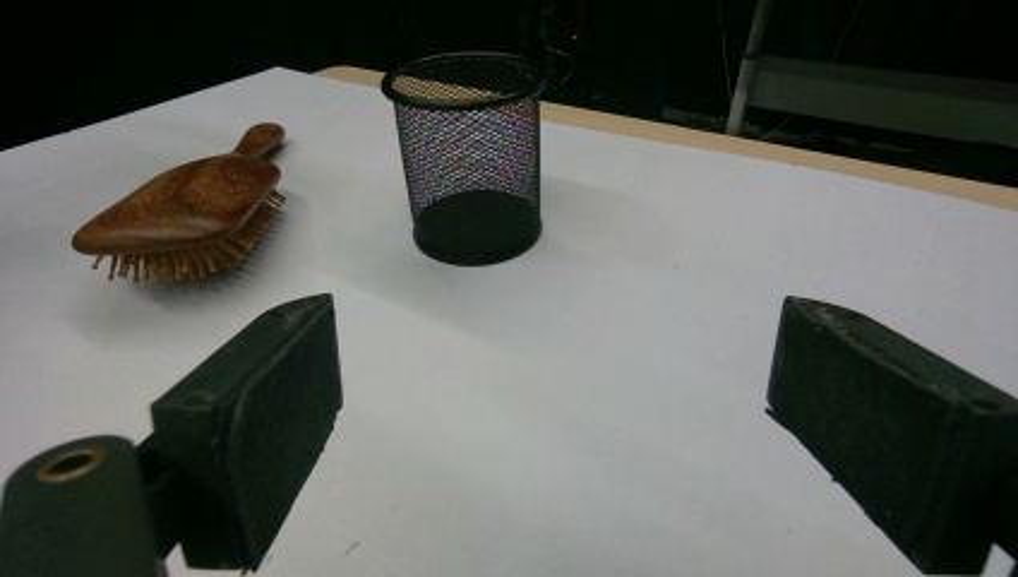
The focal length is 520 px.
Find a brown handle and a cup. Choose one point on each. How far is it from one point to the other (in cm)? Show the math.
Brown handle: at (262, 138), depth ~ 43.1 cm
Cup: at (462, 138), depth ~ 26.1 cm
Difference in the image plane ~ 18.7 cm
Depth difference = 43.1 - 26.1 = 17.0 cm
Distance = sqrt(difference in the image plane**2 + depth difference**2) = sqrt(18.7**2 + 17.0**2) = 25.3 cm
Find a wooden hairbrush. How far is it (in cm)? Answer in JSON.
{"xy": [181, 229], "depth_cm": 26.7}
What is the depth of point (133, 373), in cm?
25.1
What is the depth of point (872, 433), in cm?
7.2
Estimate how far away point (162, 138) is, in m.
0.482
